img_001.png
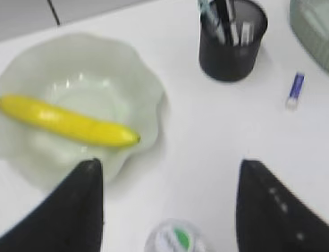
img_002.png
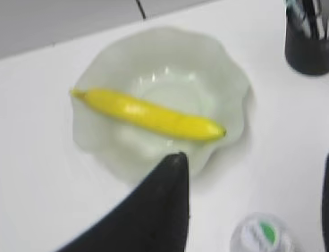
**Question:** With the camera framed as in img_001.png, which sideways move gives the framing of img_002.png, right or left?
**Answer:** left

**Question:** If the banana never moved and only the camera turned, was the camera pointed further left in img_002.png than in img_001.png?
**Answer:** yes

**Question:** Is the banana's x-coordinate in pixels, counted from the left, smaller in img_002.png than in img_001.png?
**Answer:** no

